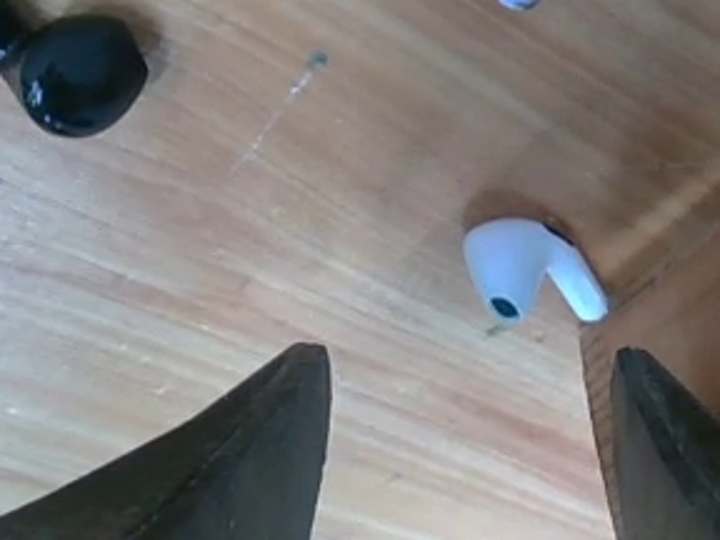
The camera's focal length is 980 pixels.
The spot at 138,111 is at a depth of 14cm.
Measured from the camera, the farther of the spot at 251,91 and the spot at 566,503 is the spot at 566,503.
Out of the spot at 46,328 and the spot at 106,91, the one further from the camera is the spot at 46,328.
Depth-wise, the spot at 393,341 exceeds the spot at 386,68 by 5cm.
